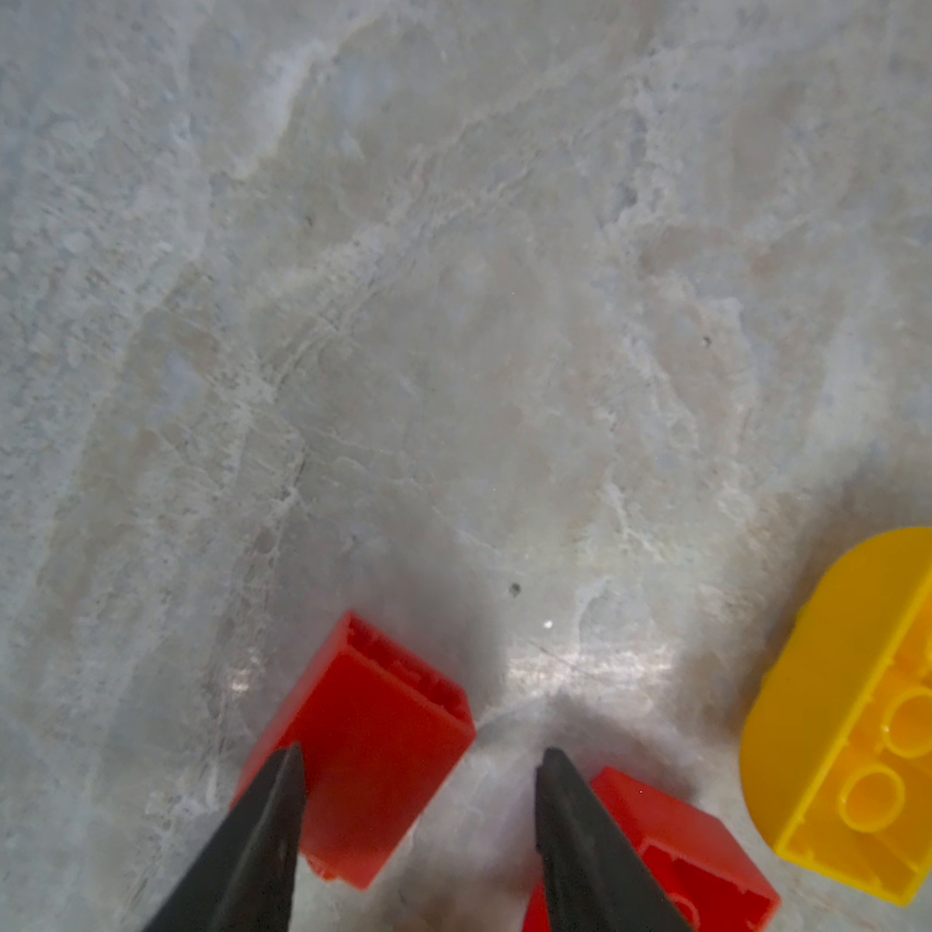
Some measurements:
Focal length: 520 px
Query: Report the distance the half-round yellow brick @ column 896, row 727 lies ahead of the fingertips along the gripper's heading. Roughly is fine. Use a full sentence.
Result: The forward distance from the fingertips along the gripper's axis to the half-round yellow brick @ column 896, row 727 is 7mm.
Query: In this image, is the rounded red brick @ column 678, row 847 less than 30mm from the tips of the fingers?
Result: No
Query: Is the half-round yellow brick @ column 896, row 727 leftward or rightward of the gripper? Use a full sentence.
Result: Relative to the gripper, the half-round yellow brick @ column 896, row 727 is on the right.
